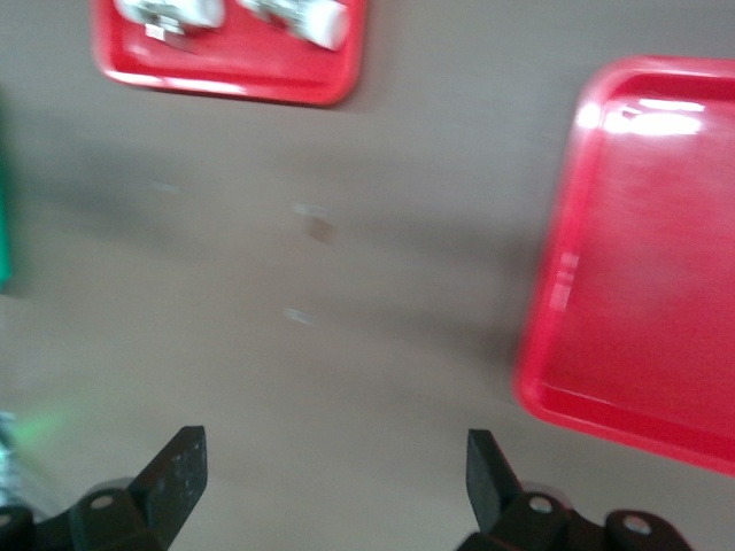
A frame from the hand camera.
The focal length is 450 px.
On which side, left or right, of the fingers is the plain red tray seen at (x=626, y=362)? Right.
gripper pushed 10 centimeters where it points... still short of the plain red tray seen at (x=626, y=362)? Yes.
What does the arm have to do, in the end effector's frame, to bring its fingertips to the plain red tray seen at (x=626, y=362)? Right 26.1 centimeters, then down 5.3 centimeters, then forward 25.7 centimeters.
